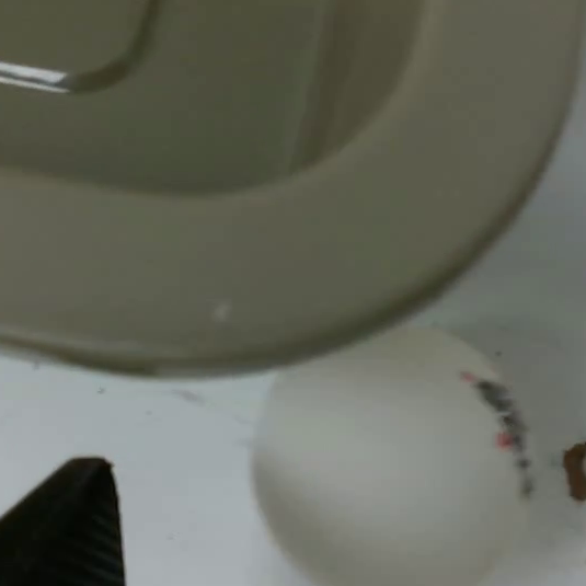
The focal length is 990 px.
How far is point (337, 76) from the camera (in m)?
0.19
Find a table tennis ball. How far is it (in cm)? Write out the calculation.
Location: (393, 471)
Edge pixels: (265, 521), (523, 426)
Size in pixels = sqrt((523 - 265)^2 + (521 - 426)^2) = 275 px
Physical size ≈ 4.5 cm
Depth = focal length * physical size / size in pixels = 990 * 4.5 / 275 = 16.2 cm
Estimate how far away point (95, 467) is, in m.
0.11
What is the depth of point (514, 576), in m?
0.16
